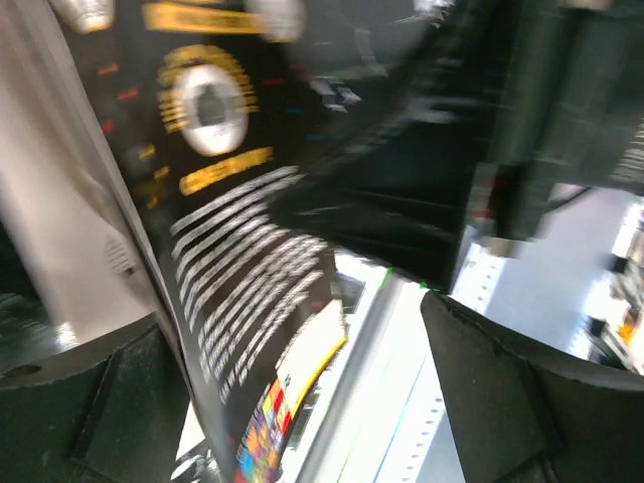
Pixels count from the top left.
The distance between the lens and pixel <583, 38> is 8.6 centimeters.
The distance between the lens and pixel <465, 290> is 34.3 centimeters.
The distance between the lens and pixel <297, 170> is 17.9 centimeters.
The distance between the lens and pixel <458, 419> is 11.0 centimeters.
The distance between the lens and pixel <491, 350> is 8.9 centimeters.
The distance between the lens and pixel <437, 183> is 11.8 centimeters.
